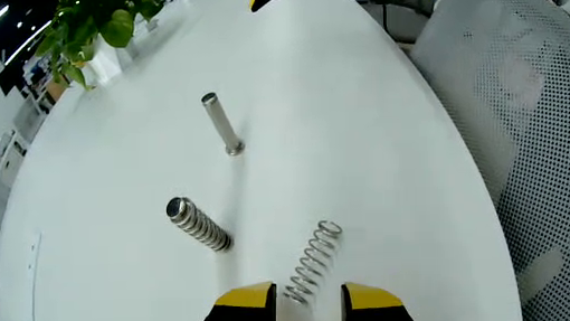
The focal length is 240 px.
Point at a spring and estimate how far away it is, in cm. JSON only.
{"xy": [317, 256], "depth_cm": 14.1}
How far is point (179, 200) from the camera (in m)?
0.106
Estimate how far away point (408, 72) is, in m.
0.227
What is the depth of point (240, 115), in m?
0.218
